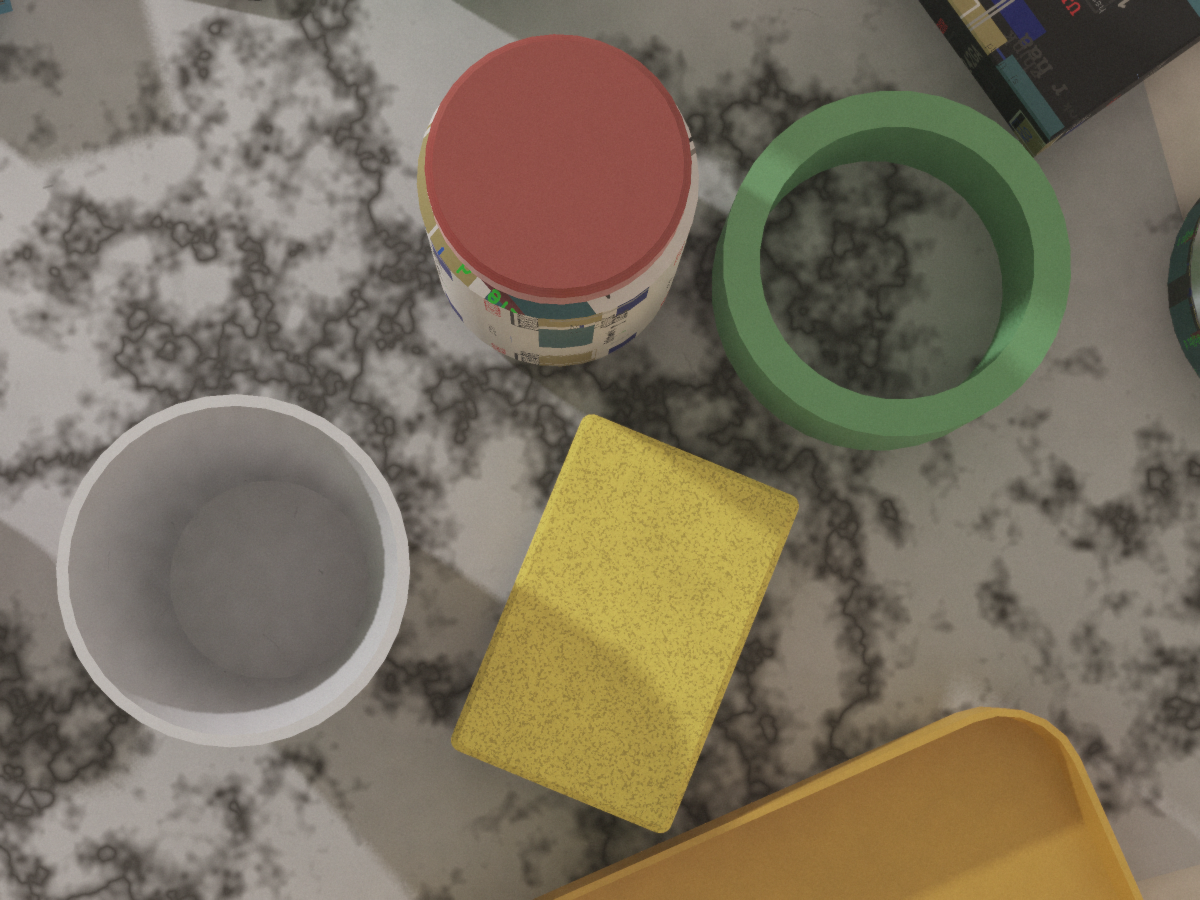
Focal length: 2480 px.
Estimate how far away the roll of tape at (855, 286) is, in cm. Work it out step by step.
Actual span ≈ 10.2 cm
Edges: (729, 359), (1045, 178)
Apparent span = sqrt((1045 - 729)^2 + (359 - 178)^2) = 364 px
Depth = focal length * actual span / apparent span = 2480 * 10.2 / 364 = 69.5 cm
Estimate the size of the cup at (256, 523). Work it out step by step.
Actual span ≈ 9.0 cm
Edges: (154, 728), (312, 413)
Apparent span = sqrt((312 - 154)^2 + (728 - 413)^2) = 352 px
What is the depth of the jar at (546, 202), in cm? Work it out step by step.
Actual span ≈ 7.0 cm
Edges: (428, 236), (696, 160)
Apparent span = sqrt((696 - 428)^2 + (236 - 160)^2) = 279 px
Depth = focal length * actual span / apparent span = 2480 * 7.0 / 279 = 62.2 cm
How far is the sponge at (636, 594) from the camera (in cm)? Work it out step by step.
Actual span ≈ 10.0 cm
Edges: (556, 791), (694, 455)
Apparent span = sqrt((694 - 556)^2 + (791 - 455)^2) = 363 px
Depth = focal length * actual span / apparent span = 2480 * 10.0 / 363 = 68.3 cm
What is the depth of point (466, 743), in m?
0.682
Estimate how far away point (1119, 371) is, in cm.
73.0
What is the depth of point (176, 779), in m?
0.714
